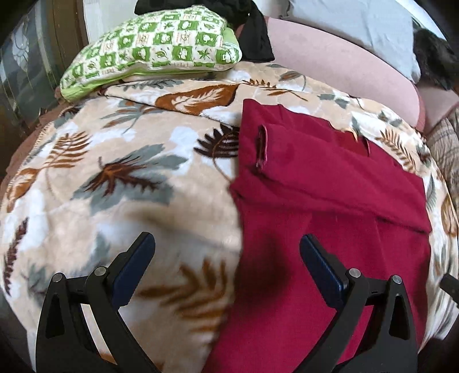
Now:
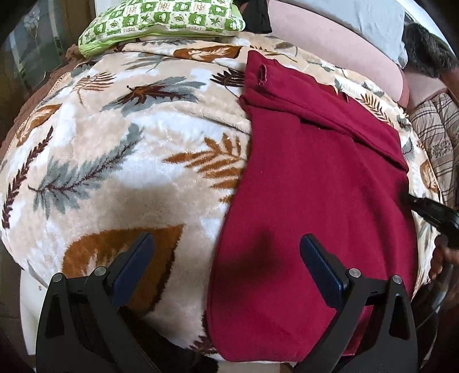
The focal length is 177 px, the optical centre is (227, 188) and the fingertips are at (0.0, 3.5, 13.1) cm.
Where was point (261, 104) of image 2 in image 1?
[258, 200]
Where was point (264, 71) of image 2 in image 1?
[264, 139]
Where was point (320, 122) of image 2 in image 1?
[336, 211]
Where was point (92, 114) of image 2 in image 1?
[63, 204]
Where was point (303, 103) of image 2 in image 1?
[315, 187]
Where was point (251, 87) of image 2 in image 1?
[246, 167]
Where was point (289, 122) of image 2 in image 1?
[294, 225]
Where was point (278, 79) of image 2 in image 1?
[283, 149]
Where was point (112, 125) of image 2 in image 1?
[80, 229]
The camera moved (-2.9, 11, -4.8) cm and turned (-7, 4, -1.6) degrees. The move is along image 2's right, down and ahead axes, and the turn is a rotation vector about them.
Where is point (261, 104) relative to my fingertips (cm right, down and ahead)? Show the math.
Match in image 1: (258, 200)
Lens distortion: too large to triangulate
Estimated depth ≈ 22.7 cm
Right of the camera ≈ 4.8 cm
Down from the camera ≈ -11.8 cm
Offset = (right, down, depth) − fingertips = (4.8, -11.8, 22.7) − (0.0, 3.5, 13.1) = (4.8, -15.3, 9.6) cm
Between the fingers? no
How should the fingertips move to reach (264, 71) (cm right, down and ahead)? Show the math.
Match in image 1: (264, 139)
Lens distortion: too large to triangulate
Estimated depth ≈ 23.8 cm
Right of the camera ≈ 5.9 cm
Down from the camera ≈ -18.9 cm
Offset = (right, down, depth) − fingertips = (5.9, -18.9, 23.8) − (0.0, 3.5, 13.1) = (5.9, -22.4, 10.7) cm
Between the fingers? no
